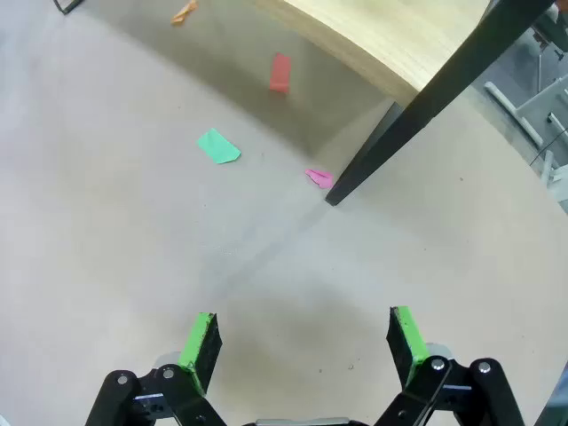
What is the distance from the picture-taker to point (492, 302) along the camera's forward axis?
273 millimetres

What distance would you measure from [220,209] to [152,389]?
0.185m

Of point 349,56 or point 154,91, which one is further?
point 154,91

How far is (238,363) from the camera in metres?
0.242

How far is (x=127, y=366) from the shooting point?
0.231 m

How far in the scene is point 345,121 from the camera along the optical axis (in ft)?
0.929

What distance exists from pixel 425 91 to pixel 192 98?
0.742 feet

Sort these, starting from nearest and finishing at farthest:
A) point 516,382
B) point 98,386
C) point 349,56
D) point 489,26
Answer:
point 489,26, point 349,56, point 98,386, point 516,382

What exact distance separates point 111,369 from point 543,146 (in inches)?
75.77

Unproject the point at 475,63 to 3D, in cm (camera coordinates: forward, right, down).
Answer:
(7.9, 6.0, -4.9)

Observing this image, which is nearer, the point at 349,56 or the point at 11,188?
the point at 349,56

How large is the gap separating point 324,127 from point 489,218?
0.643 feet

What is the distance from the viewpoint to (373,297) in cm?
26.2

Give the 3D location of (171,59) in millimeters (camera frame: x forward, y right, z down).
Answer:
(279, -110, -160)

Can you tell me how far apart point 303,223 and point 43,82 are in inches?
12.60

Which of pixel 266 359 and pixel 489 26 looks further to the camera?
pixel 266 359

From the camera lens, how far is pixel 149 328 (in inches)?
9.41

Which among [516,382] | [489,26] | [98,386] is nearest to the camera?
[489,26]

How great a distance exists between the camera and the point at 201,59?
0.926ft

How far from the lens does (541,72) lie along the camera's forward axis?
1.469 m

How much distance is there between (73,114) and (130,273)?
0.560 ft

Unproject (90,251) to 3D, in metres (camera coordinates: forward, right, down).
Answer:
(0.243, -0.167, 0.027)

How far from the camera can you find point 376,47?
114 millimetres
